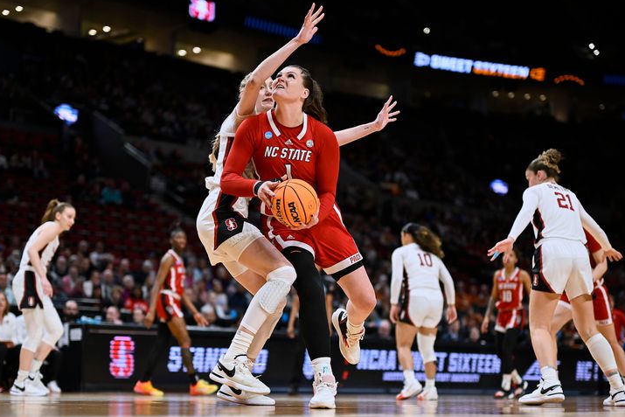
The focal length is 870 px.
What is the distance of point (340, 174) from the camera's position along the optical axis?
3154 centimetres

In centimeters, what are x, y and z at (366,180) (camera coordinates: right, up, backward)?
(198, 102, -3193)

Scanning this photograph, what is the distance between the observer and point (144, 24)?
1318 inches

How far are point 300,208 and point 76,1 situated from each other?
28.2m

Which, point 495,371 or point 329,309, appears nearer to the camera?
point 329,309

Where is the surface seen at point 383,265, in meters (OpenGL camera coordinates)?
(1.84, -1.48, -22.68)

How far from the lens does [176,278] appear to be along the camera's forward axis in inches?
444

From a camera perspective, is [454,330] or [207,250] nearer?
[207,250]

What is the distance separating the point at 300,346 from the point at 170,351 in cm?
226

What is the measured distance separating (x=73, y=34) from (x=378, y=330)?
19.8m

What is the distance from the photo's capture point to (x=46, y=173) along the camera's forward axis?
22237mm

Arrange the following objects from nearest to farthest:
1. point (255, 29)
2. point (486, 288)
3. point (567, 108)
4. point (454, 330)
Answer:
1. point (454, 330)
2. point (486, 288)
3. point (255, 29)
4. point (567, 108)

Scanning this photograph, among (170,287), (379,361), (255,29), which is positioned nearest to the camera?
(170,287)

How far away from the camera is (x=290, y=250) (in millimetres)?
5811

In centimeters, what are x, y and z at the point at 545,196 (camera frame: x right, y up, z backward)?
(197, 10, -739)

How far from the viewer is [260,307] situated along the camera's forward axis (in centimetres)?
567

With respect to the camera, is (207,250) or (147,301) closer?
(207,250)

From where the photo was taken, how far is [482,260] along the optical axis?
28.6m

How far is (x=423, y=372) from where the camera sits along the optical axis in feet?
49.3

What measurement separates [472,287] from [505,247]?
18.6 metres

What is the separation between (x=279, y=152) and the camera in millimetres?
5811

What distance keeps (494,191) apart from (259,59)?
37.3 ft

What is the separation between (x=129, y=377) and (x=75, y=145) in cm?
1336
